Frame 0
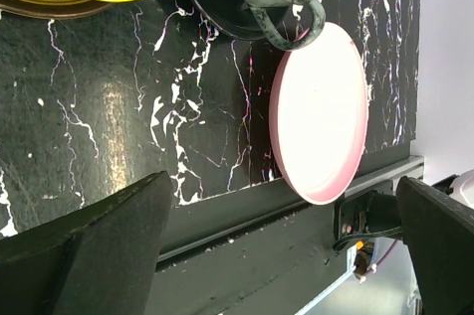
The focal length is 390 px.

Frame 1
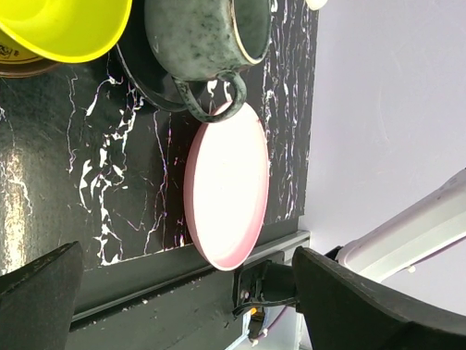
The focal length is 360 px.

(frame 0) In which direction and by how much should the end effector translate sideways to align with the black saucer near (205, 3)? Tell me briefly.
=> 2.5 inches left or so.
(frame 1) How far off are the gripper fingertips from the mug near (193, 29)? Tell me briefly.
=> 7.2 inches.
